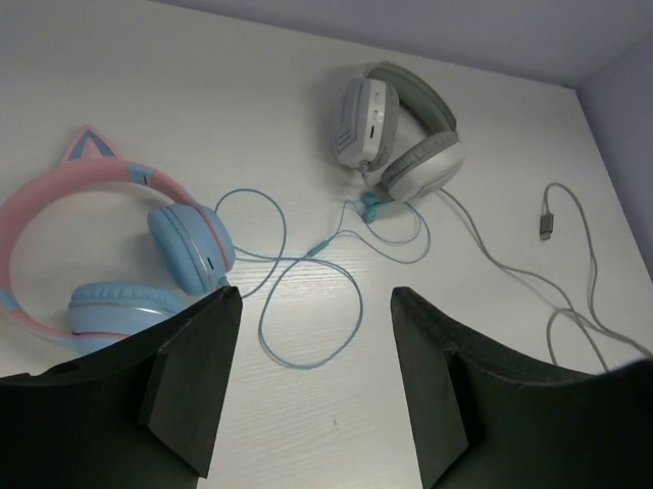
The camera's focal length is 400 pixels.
Euclidean distance to the ear cup at (185, 239) from fingertips (m): 0.204
fingertips → the pink headband (m): 0.303
